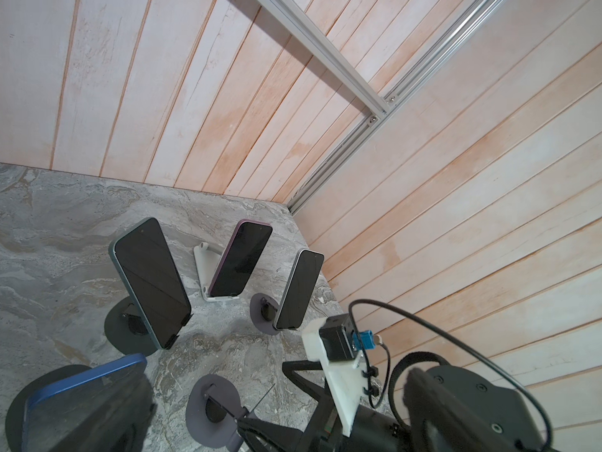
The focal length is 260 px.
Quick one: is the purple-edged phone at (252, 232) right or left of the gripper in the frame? left
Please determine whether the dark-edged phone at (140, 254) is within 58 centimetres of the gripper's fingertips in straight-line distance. yes
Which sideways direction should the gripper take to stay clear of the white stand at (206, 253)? right
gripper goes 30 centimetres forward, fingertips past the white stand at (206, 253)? no
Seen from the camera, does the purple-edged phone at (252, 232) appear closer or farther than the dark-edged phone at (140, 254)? farther
